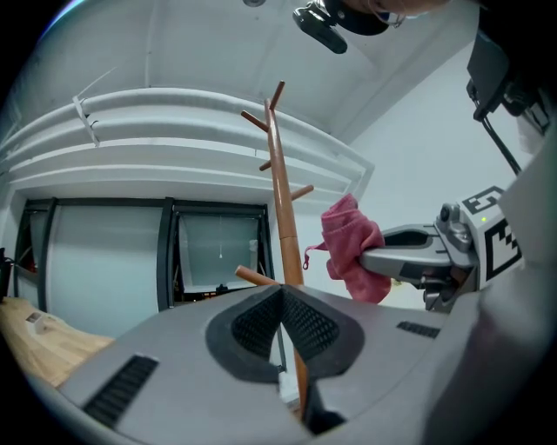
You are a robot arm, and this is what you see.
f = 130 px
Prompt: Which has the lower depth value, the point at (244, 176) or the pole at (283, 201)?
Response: pole at (283, 201)

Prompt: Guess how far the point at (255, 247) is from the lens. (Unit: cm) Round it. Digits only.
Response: 131

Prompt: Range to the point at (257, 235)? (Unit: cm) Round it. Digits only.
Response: 132

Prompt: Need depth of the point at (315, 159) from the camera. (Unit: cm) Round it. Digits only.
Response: 100

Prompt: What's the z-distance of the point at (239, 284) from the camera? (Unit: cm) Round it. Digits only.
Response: 125

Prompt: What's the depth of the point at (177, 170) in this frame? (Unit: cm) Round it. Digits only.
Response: 78

